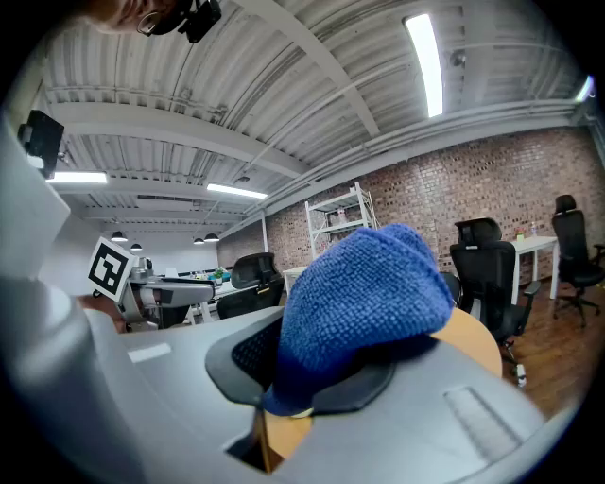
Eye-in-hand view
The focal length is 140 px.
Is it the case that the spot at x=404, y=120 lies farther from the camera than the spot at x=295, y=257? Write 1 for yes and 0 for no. 0
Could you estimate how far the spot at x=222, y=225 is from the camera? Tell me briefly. Close to 4.41m.
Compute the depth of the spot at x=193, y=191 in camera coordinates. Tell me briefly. That's 2.62m.
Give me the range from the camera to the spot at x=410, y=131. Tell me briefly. Roughly 1.41m.
